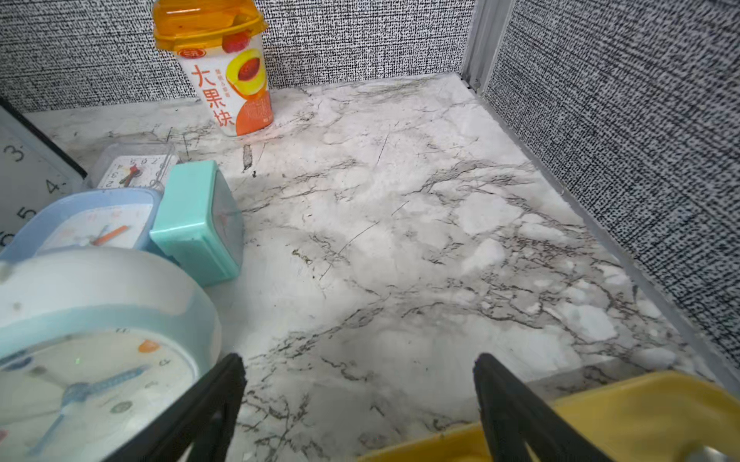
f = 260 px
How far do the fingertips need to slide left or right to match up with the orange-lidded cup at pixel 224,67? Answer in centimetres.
13.1 to the left
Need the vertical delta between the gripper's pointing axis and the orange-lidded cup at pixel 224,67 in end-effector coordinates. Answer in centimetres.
10.2 up
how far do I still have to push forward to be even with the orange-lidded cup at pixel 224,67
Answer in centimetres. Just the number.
21.7
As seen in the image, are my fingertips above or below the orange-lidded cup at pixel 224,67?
below
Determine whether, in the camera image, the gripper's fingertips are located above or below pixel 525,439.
above
